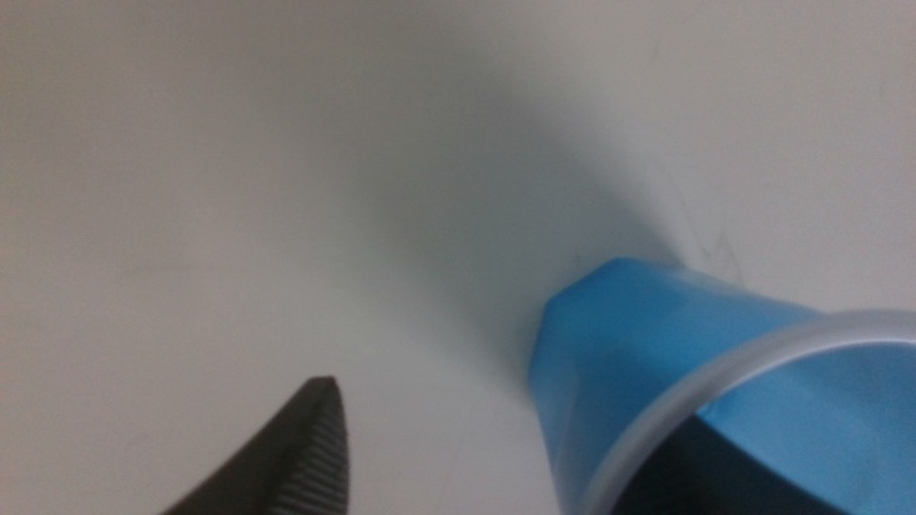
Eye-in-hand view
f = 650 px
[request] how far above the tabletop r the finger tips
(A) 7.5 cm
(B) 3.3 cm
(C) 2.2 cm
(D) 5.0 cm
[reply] B
